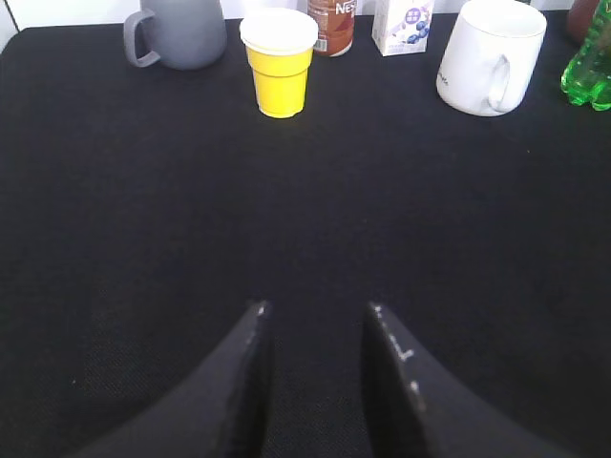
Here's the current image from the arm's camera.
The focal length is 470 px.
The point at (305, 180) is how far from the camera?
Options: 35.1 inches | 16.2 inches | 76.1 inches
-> 16.2 inches
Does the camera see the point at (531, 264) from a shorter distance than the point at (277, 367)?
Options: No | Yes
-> No
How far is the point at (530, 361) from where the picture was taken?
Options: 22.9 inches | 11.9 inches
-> 11.9 inches
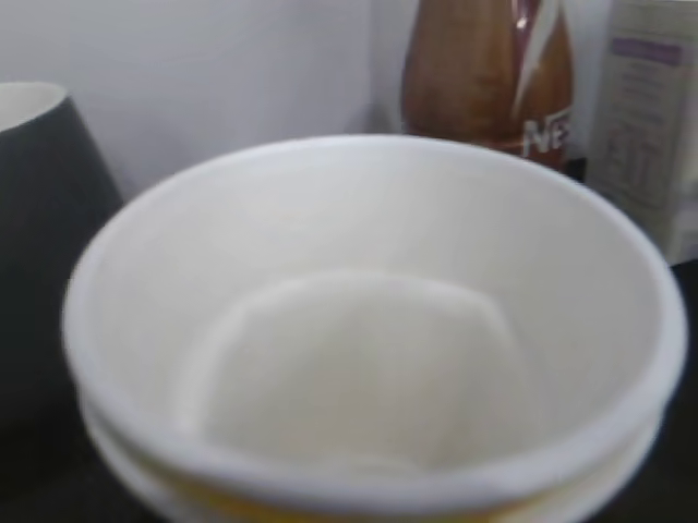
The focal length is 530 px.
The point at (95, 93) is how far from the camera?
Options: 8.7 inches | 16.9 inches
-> 8.7 inches
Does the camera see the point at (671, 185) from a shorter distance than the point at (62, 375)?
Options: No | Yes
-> No
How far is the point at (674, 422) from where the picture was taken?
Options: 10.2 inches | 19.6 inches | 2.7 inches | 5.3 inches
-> 5.3 inches
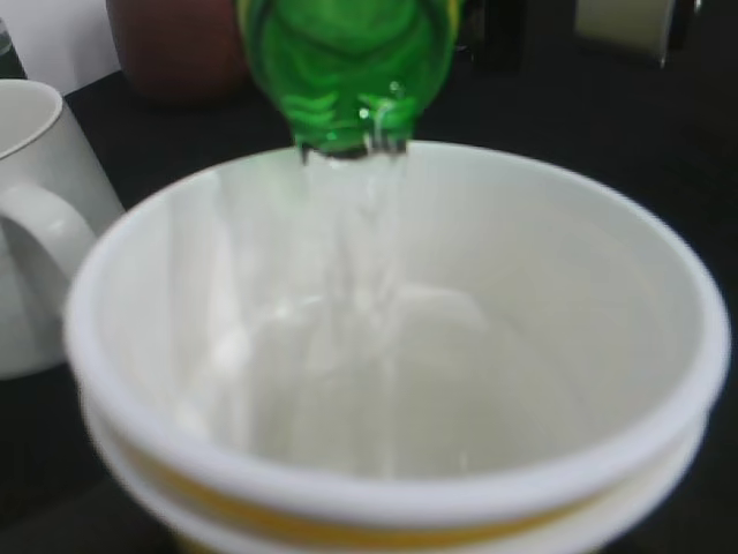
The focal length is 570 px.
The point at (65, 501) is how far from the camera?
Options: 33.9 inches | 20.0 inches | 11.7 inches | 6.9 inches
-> 6.9 inches
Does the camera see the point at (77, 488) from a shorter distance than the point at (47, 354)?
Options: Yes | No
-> Yes
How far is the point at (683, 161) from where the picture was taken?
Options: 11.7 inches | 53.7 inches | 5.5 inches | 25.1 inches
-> 11.7 inches
